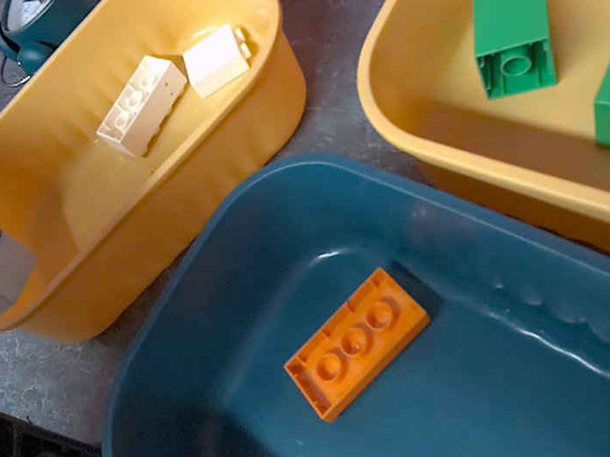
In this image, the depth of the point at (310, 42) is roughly 38.6 centimeters.
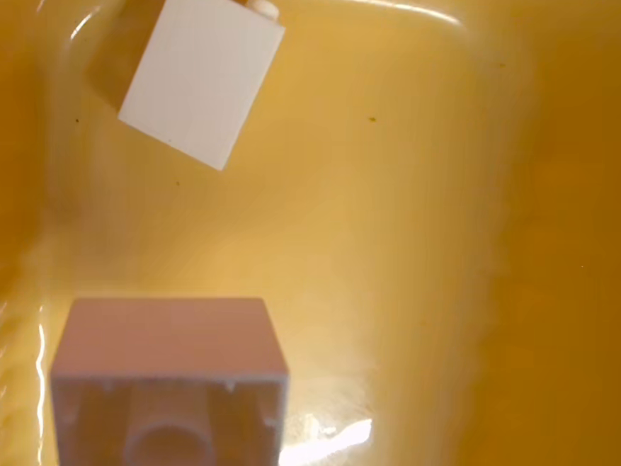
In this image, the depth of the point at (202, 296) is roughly 14.3 centimeters.
